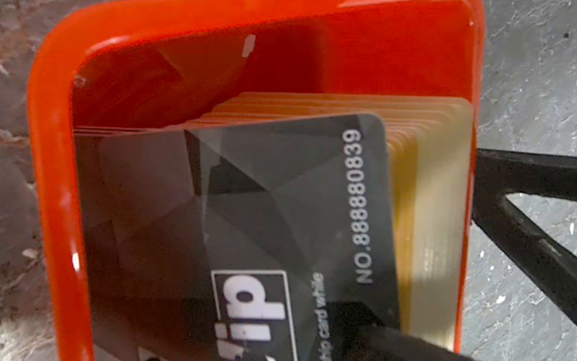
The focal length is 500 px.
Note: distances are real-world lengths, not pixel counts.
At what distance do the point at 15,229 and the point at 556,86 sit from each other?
218 mm

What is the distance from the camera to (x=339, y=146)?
9.4 cm

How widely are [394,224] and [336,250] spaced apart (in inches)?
0.62

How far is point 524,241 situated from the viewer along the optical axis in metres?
0.158

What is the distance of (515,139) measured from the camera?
21.8 cm

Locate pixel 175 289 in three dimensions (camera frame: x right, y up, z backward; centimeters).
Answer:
(-2.4, -2.1, -10.5)

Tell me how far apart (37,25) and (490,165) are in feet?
0.410

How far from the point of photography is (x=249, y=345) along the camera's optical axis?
4.15 inches

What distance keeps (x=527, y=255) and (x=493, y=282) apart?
0.082 metres

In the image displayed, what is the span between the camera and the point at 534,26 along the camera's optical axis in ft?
0.674

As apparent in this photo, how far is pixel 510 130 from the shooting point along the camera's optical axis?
8.43 inches

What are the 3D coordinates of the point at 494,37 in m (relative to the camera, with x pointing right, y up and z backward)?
(0.073, 0.050, -0.190)

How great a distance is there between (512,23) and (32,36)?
17.2 cm

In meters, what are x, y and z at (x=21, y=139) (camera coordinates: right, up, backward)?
(-0.055, 0.008, -0.094)

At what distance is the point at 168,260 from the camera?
103mm

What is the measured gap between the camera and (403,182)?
10.7cm

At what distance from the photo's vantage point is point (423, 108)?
0.379 ft

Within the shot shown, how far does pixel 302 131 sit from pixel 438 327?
0.063 m
